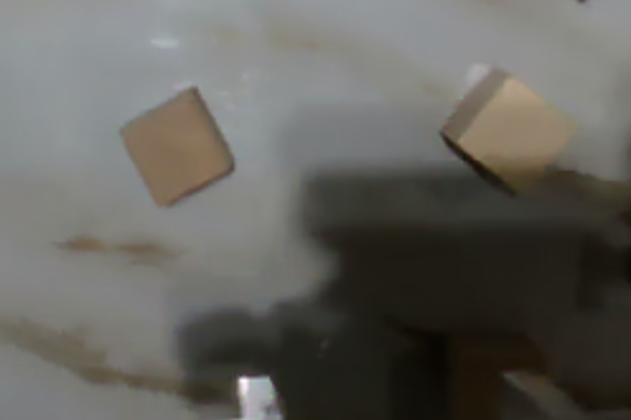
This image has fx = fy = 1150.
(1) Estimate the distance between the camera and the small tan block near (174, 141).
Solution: 39.6 centimetres.
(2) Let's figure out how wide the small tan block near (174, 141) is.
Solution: 3.1 centimetres.
